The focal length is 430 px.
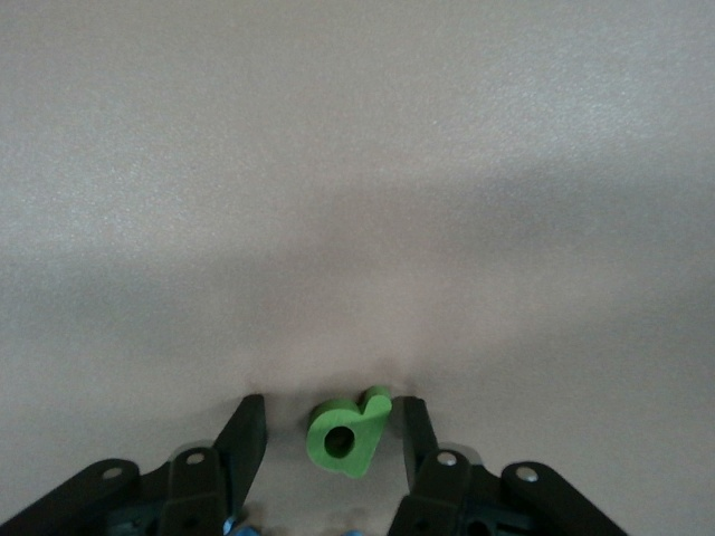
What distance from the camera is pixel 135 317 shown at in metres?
0.148

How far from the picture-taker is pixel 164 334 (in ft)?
0.490

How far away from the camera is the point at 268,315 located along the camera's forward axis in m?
0.150

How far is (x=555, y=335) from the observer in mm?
153

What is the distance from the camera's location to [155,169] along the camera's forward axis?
141 mm

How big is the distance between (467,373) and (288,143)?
0.330ft

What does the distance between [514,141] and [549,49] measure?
0.031m

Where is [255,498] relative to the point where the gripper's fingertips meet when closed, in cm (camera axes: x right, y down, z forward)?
(-2.9, 2.2, -0.5)

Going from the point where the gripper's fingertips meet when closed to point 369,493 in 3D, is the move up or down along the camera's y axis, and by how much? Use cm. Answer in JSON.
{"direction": "down", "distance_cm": 2.0}

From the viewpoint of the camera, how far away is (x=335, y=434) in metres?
0.154

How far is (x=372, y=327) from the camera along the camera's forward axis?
151 millimetres

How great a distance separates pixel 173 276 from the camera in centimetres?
14.7

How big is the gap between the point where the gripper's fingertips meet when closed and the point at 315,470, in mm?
14

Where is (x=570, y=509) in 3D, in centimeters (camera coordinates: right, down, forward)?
(4.6, 5.2, 9.4)

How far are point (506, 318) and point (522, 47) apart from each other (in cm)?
9.0

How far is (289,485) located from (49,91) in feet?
0.513

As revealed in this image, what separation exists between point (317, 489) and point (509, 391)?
0.079 metres

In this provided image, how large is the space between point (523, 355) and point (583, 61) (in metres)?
0.100

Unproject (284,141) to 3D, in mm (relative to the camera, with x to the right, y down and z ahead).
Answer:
(-25, -43, 141)

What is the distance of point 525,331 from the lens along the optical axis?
0.502ft

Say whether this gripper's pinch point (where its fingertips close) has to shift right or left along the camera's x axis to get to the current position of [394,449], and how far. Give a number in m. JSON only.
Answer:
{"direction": "right", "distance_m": 0.023}

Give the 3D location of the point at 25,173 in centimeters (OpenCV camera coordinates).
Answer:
(-11.0, -3.2, 14.0)
